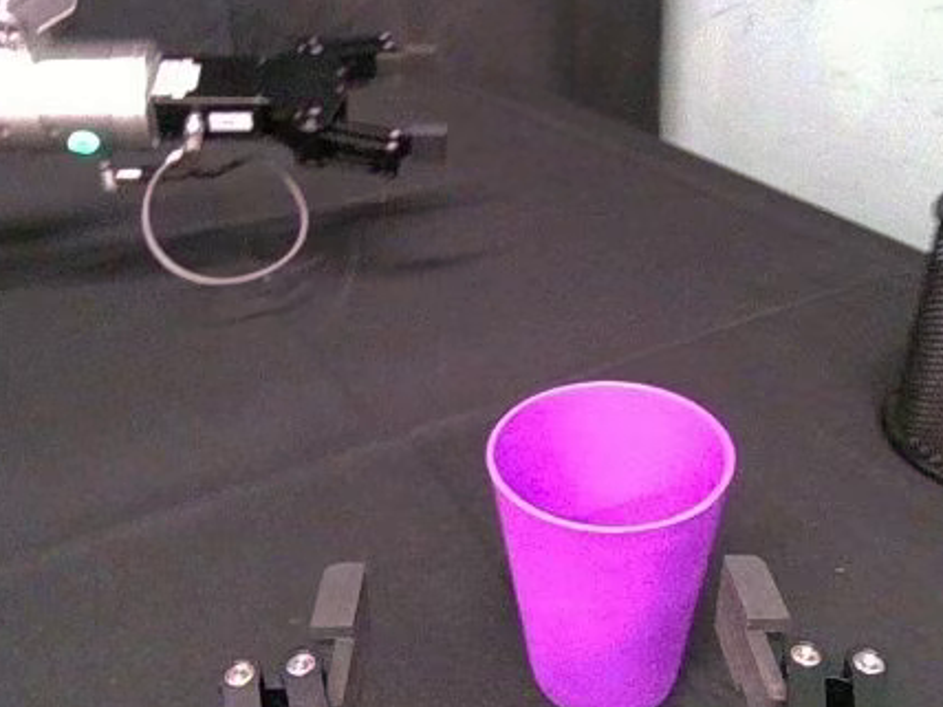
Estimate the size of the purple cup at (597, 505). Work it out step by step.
Actual size ≈ 9.3 cm
Opposite edges: (546, 691), (631, 383)
Size in pixels = √((631 − 546)² + (691 − 383)²) = 320 px
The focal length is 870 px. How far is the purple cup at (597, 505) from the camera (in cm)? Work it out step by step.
Depth = focal length × actual size / size in pixels = 870 × 9.3 / 320 = 25.3 cm
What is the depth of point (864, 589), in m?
0.29
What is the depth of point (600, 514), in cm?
27.6
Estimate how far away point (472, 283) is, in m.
0.51
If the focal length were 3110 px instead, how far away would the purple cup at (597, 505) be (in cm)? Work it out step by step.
Depth = focal length × actual size / size in pixels = 3110 × 9.3 / 320 = 90.4 cm
